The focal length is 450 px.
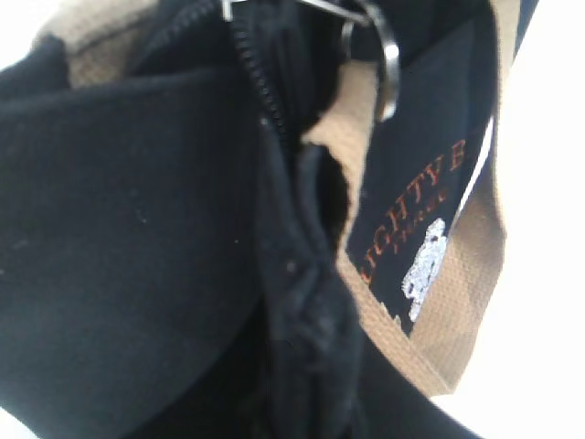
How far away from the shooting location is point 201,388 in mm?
75

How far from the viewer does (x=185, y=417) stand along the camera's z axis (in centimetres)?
6.6

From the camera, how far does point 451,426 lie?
0.214 feet

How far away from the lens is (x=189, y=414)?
6.7cm

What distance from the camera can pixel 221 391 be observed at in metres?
0.073

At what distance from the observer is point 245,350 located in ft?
0.284

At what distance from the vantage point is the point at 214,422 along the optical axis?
0.065 metres
